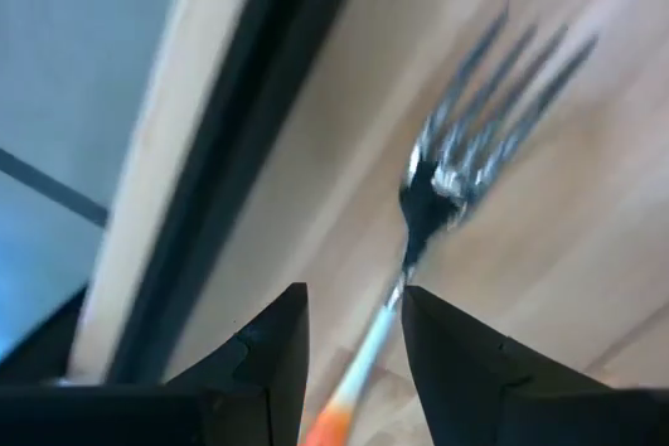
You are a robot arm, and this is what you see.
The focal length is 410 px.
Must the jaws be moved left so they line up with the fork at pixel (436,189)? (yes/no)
no
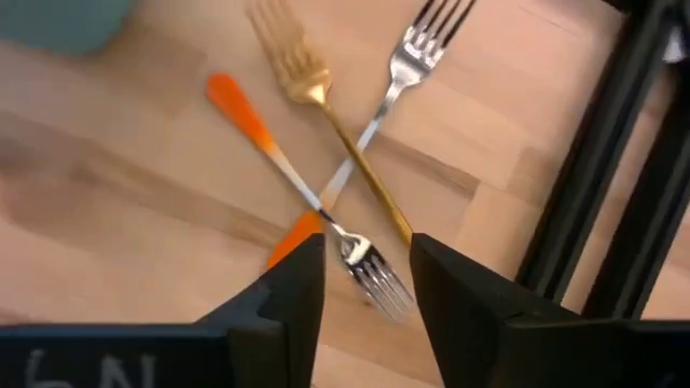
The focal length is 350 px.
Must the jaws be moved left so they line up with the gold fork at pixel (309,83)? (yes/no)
yes
